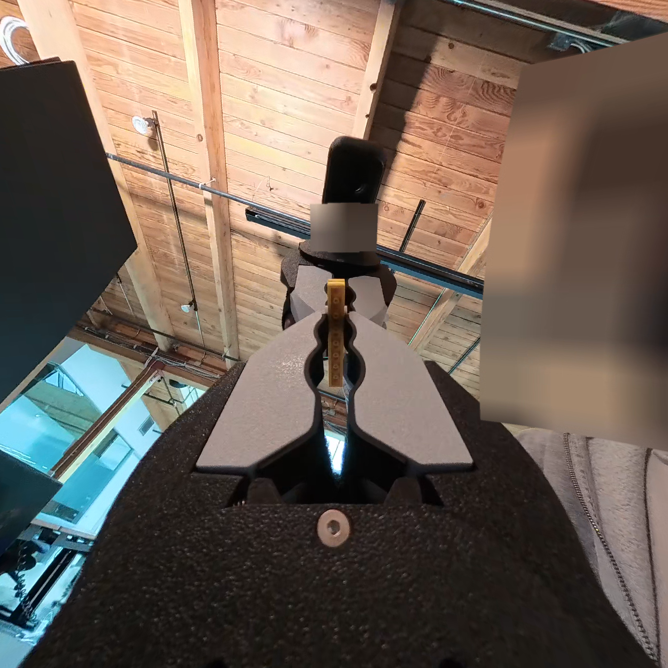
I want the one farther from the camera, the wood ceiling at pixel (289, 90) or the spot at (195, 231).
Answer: spot at (195, 231)
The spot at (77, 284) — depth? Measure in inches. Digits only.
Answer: 16.8
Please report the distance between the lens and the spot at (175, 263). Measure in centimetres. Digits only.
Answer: 366.4
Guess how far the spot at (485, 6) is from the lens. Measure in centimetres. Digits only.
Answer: 142.7
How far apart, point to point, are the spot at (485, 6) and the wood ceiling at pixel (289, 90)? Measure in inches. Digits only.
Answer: 52.3
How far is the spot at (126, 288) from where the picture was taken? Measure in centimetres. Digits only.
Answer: 426.6
